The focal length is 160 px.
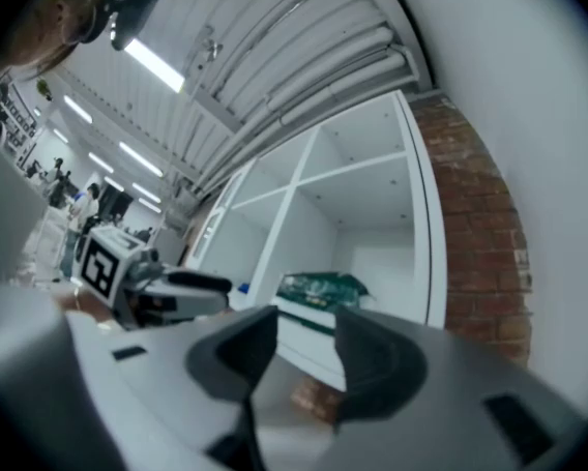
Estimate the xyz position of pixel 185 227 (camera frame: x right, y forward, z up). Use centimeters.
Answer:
(-259.7, 334.7, 18.5)

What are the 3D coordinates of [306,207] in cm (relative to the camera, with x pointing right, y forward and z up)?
(3.4, 40.8, 7.4)

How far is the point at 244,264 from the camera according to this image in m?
0.718

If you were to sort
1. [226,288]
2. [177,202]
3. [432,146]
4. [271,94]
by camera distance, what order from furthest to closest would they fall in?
[177,202] → [271,94] → [432,146] → [226,288]

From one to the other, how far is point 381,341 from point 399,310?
13.62 inches

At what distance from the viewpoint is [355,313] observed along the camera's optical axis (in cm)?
9.4

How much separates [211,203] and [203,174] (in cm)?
69.8

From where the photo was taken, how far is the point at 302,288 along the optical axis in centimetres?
24.7

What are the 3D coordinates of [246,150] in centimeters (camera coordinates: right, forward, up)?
(-52.4, 154.9, 92.6)

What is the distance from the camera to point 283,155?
690mm

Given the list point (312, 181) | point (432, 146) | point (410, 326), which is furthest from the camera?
point (432, 146)

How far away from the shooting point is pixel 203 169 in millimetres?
2874

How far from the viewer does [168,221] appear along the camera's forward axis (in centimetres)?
309.7

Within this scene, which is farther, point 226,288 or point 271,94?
point 271,94

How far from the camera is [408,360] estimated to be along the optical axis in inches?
1.83

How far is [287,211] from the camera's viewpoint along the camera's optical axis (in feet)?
1.173

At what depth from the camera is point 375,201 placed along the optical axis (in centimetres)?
33.4

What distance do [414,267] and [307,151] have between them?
438 millimetres

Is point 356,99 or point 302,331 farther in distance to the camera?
point 356,99

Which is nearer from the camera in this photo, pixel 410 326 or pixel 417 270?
pixel 410 326

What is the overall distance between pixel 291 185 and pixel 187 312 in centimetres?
34.8

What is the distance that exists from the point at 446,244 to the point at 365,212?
0.262 meters

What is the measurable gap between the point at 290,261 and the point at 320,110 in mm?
1180
